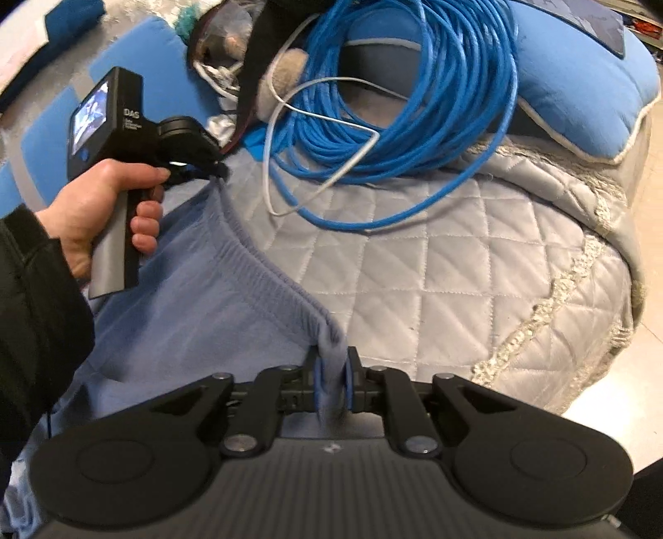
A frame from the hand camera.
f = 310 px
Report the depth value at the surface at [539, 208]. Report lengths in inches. Roughly 7.5 inches.
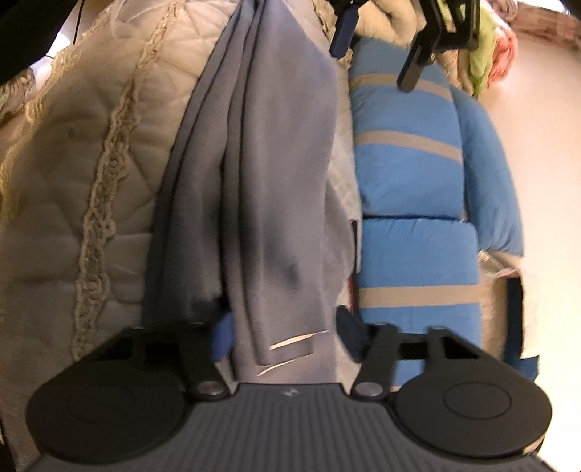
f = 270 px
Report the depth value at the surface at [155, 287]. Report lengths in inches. Roughly 4.7 inches.
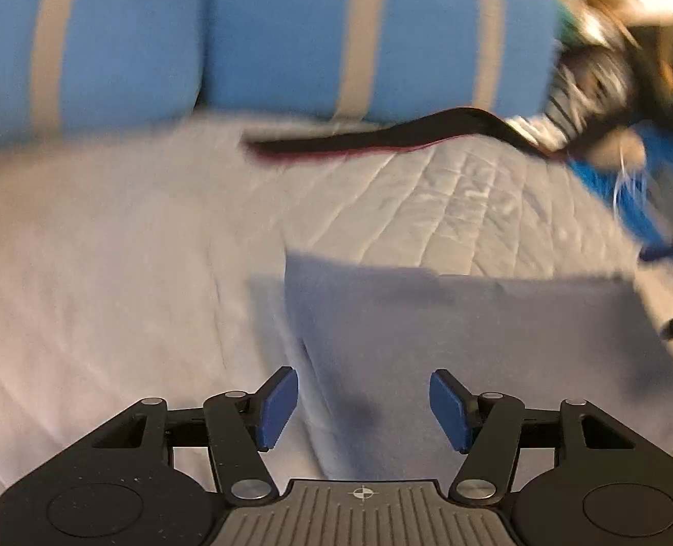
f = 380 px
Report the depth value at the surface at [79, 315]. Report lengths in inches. Roughly 8.1 inches.
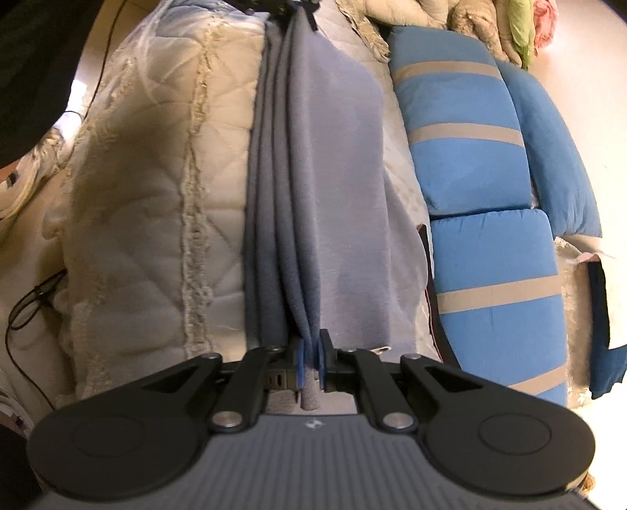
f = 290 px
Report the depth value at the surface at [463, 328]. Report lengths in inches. Roughly 20.8 inches.
